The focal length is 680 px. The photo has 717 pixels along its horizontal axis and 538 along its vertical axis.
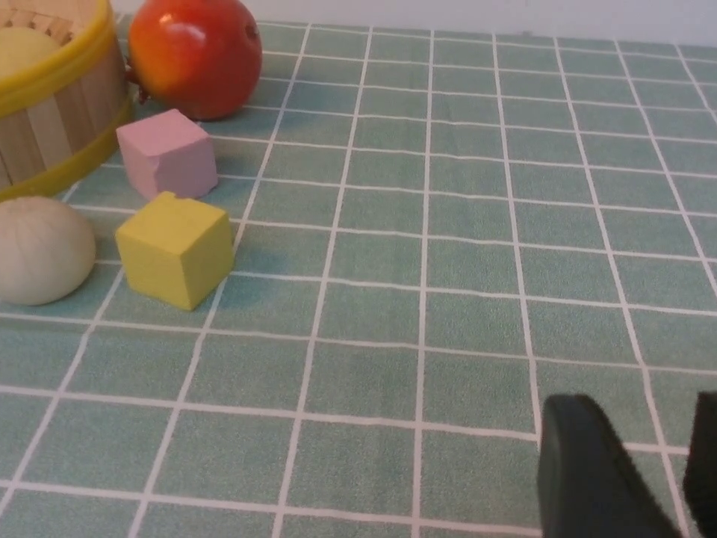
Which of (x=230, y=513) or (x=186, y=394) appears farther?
(x=186, y=394)

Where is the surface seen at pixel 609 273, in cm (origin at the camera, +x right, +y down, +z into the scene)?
(12.6, 0.2, 33.8)

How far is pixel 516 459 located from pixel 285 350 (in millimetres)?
106

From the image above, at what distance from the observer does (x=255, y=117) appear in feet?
1.43

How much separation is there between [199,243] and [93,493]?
108mm

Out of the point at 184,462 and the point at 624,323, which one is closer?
the point at 184,462

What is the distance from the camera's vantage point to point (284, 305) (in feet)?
1.03

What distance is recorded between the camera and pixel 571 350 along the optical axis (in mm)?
300

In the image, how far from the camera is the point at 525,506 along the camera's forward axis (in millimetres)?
244

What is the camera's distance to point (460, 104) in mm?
458

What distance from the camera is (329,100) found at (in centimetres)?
45.7

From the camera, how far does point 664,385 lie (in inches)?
11.27

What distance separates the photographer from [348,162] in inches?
15.87

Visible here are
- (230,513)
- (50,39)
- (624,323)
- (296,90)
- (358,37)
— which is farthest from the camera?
(358,37)

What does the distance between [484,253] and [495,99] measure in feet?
0.54

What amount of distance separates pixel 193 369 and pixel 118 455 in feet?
0.15

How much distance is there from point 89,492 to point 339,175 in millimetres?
218

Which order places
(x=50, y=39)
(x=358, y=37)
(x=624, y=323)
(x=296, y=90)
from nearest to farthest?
(x=624, y=323)
(x=50, y=39)
(x=296, y=90)
(x=358, y=37)

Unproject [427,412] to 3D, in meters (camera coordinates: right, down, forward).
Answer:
(0.028, 0.058, 0.272)

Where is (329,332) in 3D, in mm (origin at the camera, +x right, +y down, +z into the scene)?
(-13, 29, 303)

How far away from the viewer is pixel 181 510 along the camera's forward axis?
0.24 meters

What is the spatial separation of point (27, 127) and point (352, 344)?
196mm

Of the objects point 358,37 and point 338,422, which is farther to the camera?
point 358,37
